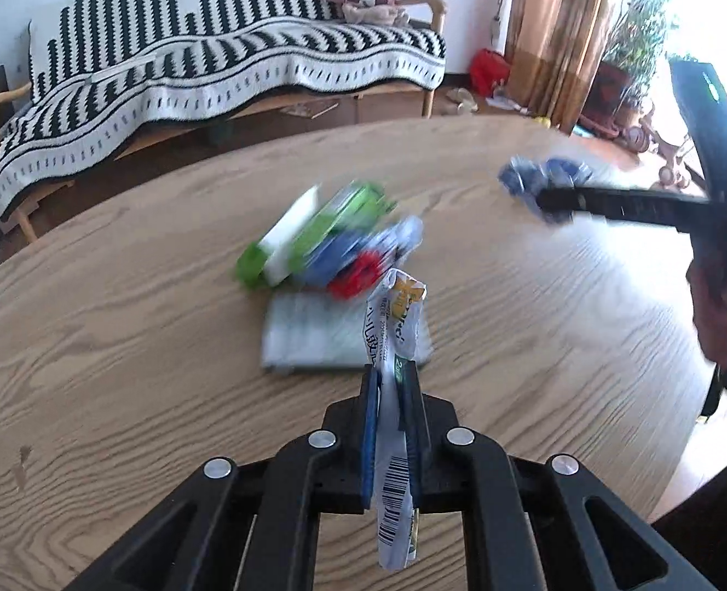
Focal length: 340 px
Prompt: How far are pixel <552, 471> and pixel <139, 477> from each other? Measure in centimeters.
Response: 22.4 centimetres

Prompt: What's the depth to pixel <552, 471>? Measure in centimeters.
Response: 5.8 centimetres

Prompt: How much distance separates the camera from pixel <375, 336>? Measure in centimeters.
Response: 12.2 centimetres

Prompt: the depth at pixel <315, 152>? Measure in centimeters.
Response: 38.4 centimetres

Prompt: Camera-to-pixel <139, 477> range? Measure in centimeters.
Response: 15.6 centimetres

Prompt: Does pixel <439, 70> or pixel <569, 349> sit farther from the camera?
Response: Pixel <439, 70>

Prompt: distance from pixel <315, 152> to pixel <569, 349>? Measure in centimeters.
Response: 34.8 centimetres

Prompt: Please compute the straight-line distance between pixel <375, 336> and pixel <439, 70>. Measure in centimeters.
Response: 129.3 centimetres

